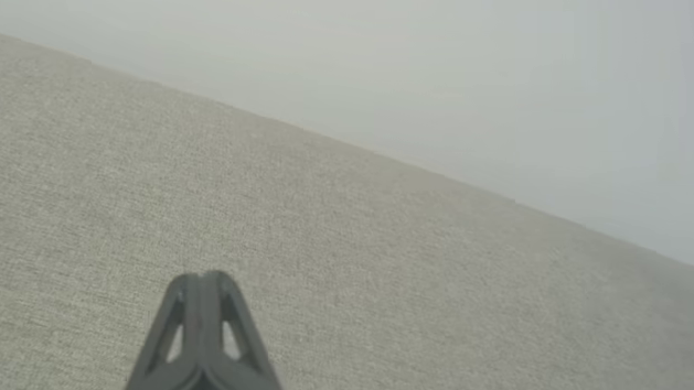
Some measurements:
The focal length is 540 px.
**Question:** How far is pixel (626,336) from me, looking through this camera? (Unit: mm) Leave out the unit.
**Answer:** 388

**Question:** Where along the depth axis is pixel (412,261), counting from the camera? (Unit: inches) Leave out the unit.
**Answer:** 13.8

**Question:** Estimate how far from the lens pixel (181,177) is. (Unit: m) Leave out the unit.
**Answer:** 0.322

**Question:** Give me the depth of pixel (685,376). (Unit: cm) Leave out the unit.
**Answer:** 37.6

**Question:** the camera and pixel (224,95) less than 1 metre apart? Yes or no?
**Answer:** yes

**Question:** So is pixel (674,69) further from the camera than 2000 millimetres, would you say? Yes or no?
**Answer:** no

